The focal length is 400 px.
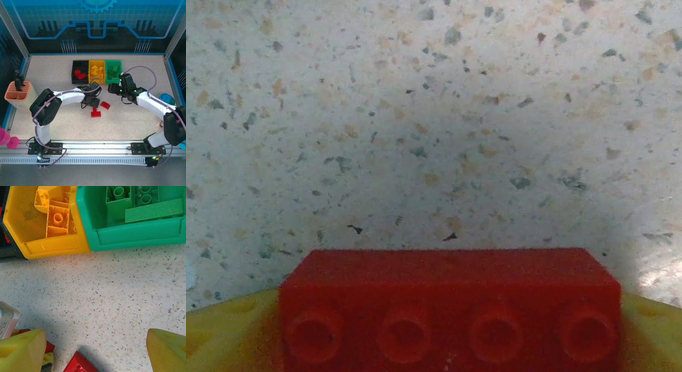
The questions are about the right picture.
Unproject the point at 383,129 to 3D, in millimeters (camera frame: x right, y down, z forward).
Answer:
(-11, -12, 88)

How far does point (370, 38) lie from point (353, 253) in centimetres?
4.7

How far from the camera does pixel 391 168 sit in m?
0.090

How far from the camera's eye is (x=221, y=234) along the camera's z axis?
3.67 inches

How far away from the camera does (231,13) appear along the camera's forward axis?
8.4 cm

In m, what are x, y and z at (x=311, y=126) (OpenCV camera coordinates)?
(-0.027, -0.013, 0.088)

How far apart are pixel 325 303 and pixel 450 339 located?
2.4 cm

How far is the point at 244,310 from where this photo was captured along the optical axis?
8.1 centimetres

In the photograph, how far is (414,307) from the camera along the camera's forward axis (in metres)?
0.075

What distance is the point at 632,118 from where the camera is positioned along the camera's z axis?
86mm

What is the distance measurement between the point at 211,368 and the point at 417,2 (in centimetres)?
7.6

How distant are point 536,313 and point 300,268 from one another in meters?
0.048

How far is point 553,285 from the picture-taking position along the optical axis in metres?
0.076

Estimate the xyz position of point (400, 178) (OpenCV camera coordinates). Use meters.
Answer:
(-0.007, -0.002, 0.090)

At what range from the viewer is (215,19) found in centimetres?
8.4

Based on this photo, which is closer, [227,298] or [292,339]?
[292,339]

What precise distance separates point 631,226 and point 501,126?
0.124ft

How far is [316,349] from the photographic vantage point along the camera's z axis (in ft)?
0.251

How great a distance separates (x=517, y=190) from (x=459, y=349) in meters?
0.035
